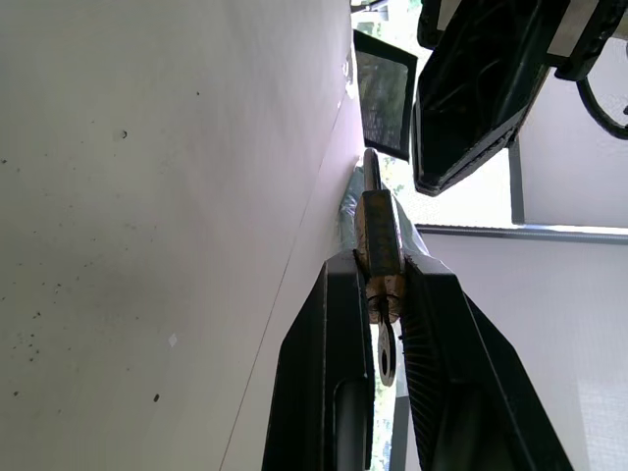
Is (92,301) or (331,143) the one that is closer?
(92,301)

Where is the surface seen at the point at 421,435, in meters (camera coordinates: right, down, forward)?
(0.020, 0.036, 0.069)

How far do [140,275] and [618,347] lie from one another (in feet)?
2.950

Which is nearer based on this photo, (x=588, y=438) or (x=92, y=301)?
(x=92, y=301)

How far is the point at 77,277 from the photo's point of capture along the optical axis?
133 millimetres

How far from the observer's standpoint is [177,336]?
0.192 metres

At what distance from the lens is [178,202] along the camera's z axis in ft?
0.625

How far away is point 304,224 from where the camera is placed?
39.6cm

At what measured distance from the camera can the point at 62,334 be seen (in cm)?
12.8

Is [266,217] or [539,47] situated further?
[266,217]

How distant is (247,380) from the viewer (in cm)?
27.5

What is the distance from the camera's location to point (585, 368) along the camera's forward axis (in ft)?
2.385

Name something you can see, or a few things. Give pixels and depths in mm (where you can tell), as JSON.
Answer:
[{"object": "tiny silvery metal key", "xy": [386, 355]}, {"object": "small brass padlock", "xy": [380, 245], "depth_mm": 90}]

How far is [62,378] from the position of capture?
0.421ft

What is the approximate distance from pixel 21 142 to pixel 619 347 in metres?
0.954

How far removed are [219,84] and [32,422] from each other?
18.5 cm

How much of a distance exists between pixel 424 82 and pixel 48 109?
0.116m

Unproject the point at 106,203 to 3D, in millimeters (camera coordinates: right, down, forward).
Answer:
(-77, -13, 146)
